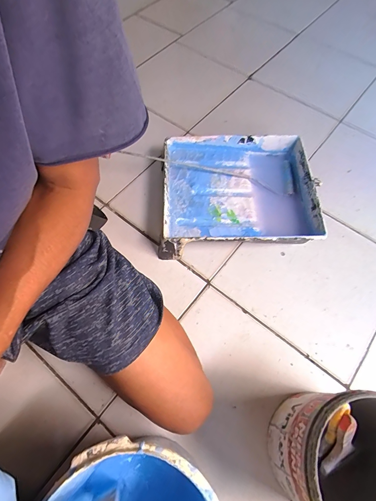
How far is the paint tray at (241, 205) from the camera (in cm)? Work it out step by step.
Edge pixels: (163, 201), (320, 202)
True size ≈ 37.6 cm
Size in pixels = sqrt((320 - 163)^2 + (202 - 201)^2) = 157 px
Focal length ≈ 270 px
Distance = focal length * true size / size in pixels = 270 * 37.6 / 157 = 64.7 cm
